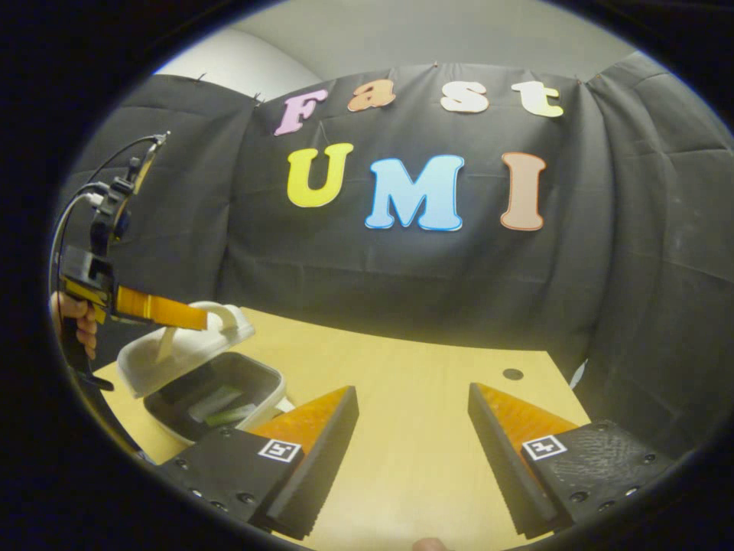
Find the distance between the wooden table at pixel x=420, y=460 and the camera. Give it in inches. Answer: Roughly 10.7 in
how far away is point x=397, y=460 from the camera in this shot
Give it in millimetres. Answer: Roughly 278 mm
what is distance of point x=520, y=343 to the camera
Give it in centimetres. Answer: Roughly 67.5 cm
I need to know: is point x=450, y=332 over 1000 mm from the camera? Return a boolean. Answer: False
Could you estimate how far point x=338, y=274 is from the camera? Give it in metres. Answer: Roughly 0.900 m
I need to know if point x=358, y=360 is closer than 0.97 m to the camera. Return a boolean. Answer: True
